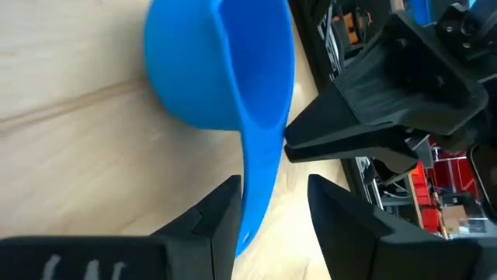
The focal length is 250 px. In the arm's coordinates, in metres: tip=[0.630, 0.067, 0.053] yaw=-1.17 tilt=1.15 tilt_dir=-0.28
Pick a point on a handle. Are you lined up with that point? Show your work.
Handle: pixel (261, 142)
Going straight down, the gripper lands at: (258, 186)
Gap right in the picture ≈ -0.008 m
Gap up in the picture ≈ 0.017 m
Picture right, in the arm's axes = (cos(yaw), sin(yaw)) = (cos(-1.17), sin(-1.17)) = (0.390, -0.921)
Picture up, in the arm's axes = (-sin(yaw), cos(yaw)) = (0.921, 0.390)
Move = gap right × picture right + gap up × picture up = -0.008 × (0.390, -0.921) + 0.017 × (0.921, 0.390) = (0.013, 0.014) m
New position = tip + move = (0.630, 0.067) + (0.013, 0.014) = (0.643, 0.081) m
Distance to move = √(0.013² + 0.014²) = 0.019 m
Lined up (within 0.02 m)? 0.019 < 0.02, so yes
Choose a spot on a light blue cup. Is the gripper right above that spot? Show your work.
Light blue cup: pixel (220, 59)
Going straight down, the gripper lands at: (258, 186)
Gap right in the picture ≈ -0.045 m
Gap up in the picture ≈ 0.033 m
Picture right, in the arm's axes = (cos(yaw), sin(yaw)) = (cos(-1.17), sin(-1.17)) = (0.390, -0.921)
Picture up, in the arm's axes = (-sin(yaw), cos(yaw)) = (0.921, 0.390)
Move = gap right × picture right + gap up × picture up = -0.045 × (0.390, -0.921) + 0.033 × (0.921, 0.390) = (0.013, 0.054) m
New position = tip + move = (0.630, 0.067) + (0.013, 0.054) = (0.643, 0.121) m
Distance to move = √(0.013² + 0.054²) = 0.056 m
Lined up (within 0.02 m)? 0.056 ≥ 0.02, so no
